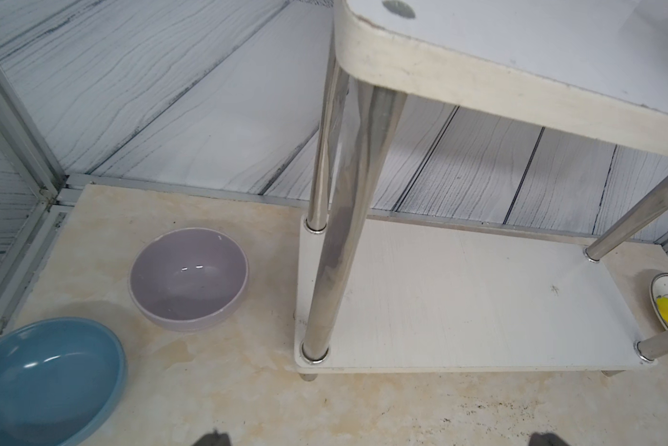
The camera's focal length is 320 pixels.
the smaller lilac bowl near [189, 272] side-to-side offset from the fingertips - left: 213 mm
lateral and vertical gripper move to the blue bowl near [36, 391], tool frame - left: 307 mm, down: 144 mm
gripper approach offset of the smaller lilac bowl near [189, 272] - 268 mm
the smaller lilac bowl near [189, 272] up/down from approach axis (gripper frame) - down: 94 mm
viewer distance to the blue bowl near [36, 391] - 293 mm
